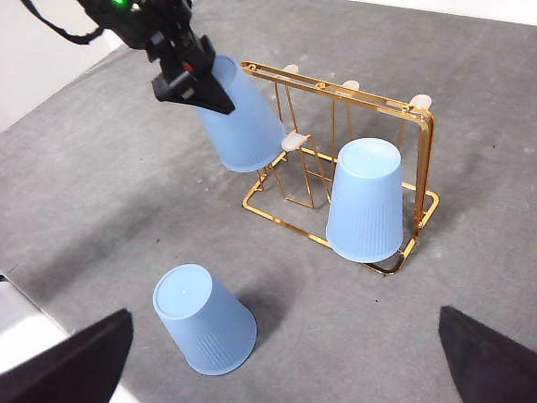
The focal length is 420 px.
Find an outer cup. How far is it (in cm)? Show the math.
Pixel: (210, 326)
Edge pixels: (177, 345), (230, 292)
Apparent size = sqrt((230 - 177)^2 + (345 - 292)^2) = 75 px
Actual size: about 6.7 cm
Distance = focal length * actual size / apparent size = 420 * 6.7 / 75 = 37.5 cm
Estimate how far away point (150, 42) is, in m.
0.36
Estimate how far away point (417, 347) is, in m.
0.41
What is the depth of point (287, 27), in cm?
83.4
